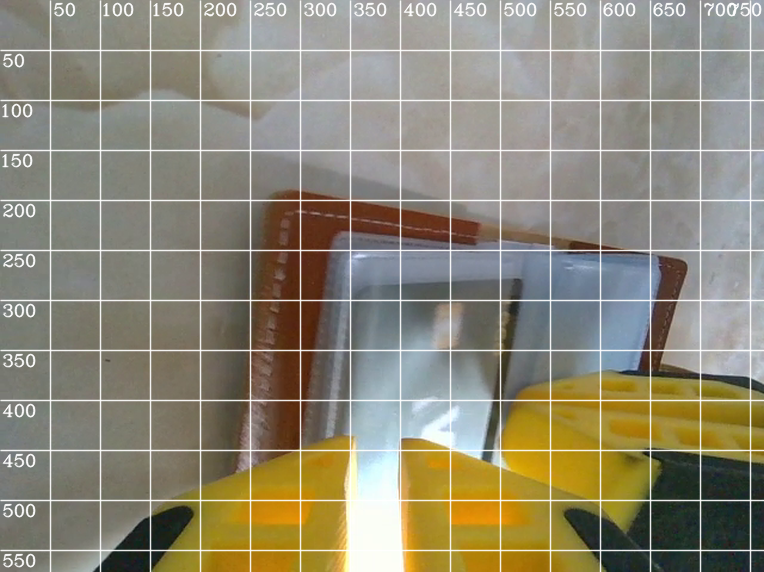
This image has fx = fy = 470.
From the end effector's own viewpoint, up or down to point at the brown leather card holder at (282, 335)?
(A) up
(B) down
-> A
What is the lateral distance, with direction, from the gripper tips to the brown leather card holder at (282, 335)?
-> Left: 0.7 inches.
